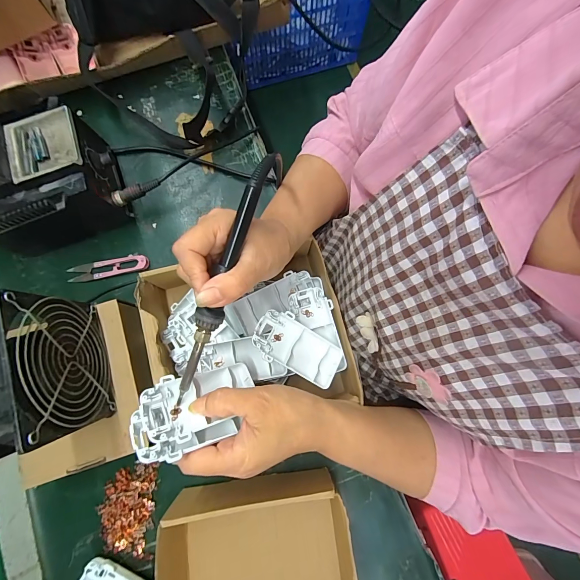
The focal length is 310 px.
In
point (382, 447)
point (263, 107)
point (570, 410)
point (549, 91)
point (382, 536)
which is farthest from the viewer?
point (263, 107)

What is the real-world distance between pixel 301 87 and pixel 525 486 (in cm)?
149.7

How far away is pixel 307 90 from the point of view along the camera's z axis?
133.5cm

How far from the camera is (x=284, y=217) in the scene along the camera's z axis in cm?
30.6

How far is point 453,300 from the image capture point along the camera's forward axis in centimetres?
23.7

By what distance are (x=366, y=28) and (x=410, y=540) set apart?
157.9 cm

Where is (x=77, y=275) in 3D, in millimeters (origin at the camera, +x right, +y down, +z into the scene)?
(-275, -19, 403)

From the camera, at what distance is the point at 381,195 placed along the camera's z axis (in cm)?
27.5

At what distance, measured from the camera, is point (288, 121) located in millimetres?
1336

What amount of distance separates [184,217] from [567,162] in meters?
0.391

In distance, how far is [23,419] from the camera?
22.5cm

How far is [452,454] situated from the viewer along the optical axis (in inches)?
11.85

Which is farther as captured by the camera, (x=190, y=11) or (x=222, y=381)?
(x=190, y=11)

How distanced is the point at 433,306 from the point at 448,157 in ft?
0.372

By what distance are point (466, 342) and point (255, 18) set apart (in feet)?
1.619

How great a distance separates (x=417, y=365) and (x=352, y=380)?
8.6 cm

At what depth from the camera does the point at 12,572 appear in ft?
1.106

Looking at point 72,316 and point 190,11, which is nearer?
point 72,316

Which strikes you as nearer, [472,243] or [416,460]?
[472,243]

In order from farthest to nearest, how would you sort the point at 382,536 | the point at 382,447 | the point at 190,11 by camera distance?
the point at 190,11 > the point at 382,536 > the point at 382,447

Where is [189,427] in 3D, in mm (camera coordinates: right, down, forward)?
(-80, 110, 247)

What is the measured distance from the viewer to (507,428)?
0.723 feet

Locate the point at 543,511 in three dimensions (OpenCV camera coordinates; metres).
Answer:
(0.191, 0.167, 0.235)
